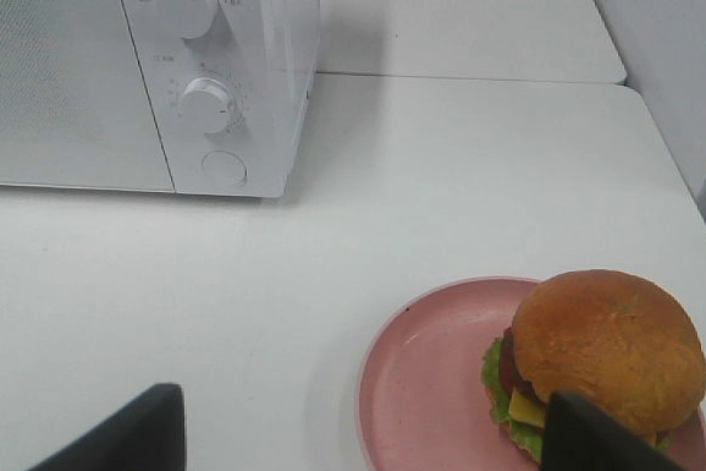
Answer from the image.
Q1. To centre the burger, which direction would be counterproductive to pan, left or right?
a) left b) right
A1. a

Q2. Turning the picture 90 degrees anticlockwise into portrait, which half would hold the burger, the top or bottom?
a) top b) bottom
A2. a

